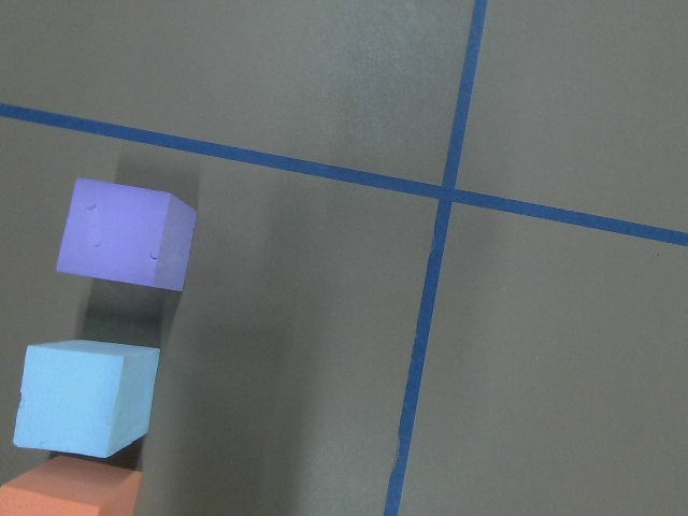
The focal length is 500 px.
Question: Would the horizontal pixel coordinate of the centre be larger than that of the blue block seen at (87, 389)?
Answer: yes

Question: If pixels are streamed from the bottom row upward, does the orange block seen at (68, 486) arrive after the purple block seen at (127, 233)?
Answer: no

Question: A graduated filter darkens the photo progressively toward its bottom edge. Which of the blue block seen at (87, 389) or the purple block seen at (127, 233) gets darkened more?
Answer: the blue block

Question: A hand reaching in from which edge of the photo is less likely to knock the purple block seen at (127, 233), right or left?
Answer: right

